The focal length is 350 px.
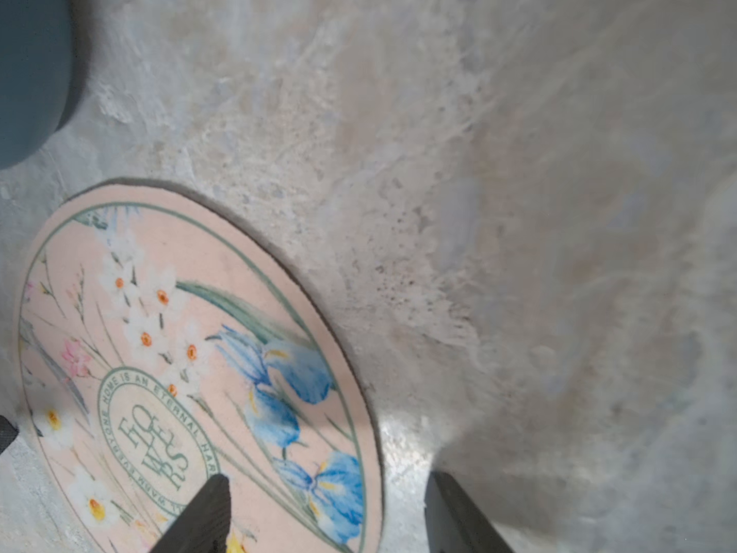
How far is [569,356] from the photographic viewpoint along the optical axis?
3.23 inches

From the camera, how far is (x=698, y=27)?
67 mm

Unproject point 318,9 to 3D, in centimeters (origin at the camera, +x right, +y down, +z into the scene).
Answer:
(-1.2, -5.8, 8.2)

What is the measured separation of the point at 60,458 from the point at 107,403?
5.9 centimetres

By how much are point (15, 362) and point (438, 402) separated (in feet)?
0.66

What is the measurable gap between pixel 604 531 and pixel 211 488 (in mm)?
94

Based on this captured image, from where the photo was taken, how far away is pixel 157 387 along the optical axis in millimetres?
124

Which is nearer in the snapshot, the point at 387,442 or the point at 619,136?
the point at 619,136

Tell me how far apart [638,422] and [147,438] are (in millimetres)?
160

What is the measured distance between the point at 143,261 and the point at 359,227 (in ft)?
0.26

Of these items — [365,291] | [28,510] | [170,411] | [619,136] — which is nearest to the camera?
[619,136]

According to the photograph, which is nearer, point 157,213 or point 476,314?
point 476,314

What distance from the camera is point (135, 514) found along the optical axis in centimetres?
14.5

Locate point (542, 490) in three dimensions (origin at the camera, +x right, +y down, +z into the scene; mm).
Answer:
(42, 49, 89)

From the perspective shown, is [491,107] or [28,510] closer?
[491,107]

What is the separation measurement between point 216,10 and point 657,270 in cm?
11.6

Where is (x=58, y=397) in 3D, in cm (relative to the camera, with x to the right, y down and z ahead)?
(-14.6, 5.3, 14.6)

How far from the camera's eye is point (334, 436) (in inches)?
4.10

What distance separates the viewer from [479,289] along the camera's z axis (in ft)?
0.28

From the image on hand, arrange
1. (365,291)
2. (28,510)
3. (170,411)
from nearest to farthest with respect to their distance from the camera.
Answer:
(365,291) < (170,411) < (28,510)

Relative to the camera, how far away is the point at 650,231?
0.243 ft

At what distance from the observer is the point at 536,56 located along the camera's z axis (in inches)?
2.89

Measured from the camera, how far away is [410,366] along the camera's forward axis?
0.305ft
